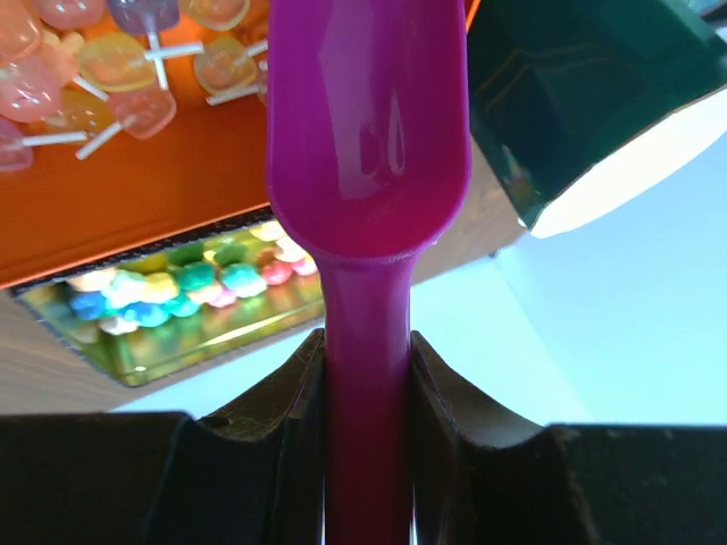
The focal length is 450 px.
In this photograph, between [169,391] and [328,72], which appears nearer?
[328,72]

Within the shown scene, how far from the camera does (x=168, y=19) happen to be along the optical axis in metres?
0.138

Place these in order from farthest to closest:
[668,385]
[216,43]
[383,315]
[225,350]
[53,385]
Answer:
[668,385] > [53,385] > [225,350] > [216,43] > [383,315]

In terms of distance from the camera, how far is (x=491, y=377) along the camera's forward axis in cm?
67.6

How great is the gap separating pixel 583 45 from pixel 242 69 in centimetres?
11.9

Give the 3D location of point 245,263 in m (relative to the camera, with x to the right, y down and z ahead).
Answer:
(-0.085, -0.011, 0.301)

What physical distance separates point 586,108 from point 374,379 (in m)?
0.107

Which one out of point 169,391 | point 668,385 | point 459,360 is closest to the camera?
point 668,385

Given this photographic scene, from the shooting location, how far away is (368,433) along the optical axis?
0.102 m

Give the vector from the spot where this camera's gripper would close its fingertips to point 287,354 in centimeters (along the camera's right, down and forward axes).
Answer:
(-11.6, 8.6, 47.1)

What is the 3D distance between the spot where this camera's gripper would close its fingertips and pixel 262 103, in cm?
10.7

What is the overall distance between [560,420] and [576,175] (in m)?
0.124

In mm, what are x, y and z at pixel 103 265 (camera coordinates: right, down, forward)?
(-97, -5, 160)

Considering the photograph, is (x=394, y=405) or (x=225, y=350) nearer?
(x=394, y=405)

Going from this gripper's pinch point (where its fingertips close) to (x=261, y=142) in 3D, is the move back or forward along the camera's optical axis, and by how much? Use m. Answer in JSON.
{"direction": "forward", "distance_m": 0.030}

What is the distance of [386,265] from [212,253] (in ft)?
0.705

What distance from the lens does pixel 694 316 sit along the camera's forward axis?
460mm

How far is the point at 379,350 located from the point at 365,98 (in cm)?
5.6

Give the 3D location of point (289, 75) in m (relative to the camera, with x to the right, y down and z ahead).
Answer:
(-0.018, -0.044, 0.096)

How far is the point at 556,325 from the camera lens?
0.659 meters

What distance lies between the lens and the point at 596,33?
5.57 inches

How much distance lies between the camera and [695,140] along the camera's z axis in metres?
0.155

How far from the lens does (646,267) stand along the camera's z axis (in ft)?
1.623

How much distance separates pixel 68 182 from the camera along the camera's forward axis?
15.8cm

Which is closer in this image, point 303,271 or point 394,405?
point 394,405

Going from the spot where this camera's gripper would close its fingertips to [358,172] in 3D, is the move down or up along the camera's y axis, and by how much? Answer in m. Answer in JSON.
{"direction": "up", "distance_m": 0.041}

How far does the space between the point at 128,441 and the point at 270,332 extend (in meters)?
0.306
